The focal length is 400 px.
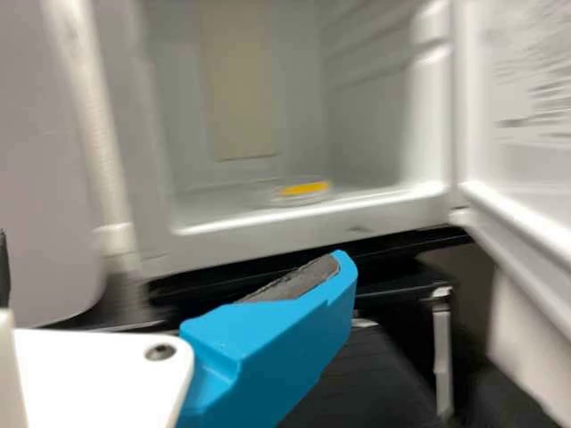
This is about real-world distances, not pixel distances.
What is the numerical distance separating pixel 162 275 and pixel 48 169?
121 millimetres

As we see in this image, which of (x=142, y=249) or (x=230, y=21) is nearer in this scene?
(x=142, y=249)

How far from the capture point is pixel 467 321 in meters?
0.488

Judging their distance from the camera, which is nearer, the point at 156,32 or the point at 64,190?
the point at 64,190

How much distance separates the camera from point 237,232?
336 mm

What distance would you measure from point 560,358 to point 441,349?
0.316 feet

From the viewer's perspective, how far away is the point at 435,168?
40.3cm

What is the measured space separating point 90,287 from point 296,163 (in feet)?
1.212

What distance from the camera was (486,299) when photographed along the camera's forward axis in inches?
17.55

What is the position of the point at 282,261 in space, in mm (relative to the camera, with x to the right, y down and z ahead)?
(-2, 43, 354)

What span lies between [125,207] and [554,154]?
0.913 feet

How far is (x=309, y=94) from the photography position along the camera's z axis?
0.618 meters

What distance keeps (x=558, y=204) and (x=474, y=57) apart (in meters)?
0.186

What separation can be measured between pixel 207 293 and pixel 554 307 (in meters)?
0.232

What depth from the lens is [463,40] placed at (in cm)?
34.6

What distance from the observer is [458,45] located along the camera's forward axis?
36.0 cm

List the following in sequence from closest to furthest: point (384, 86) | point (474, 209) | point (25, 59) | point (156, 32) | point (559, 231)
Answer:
point (559, 231)
point (25, 59)
point (474, 209)
point (384, 86)
point (156, 32)

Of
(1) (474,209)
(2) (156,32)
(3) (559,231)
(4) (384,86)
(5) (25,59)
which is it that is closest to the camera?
(3) (559,231)

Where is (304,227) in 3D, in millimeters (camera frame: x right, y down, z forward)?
(18, 13, 356)

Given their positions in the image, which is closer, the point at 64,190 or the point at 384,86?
the point at 64,190

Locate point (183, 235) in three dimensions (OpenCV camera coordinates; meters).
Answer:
(-0.082, 0.018, 0.323)

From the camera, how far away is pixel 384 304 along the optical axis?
35.3 cm

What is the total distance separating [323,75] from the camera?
0.610 metres
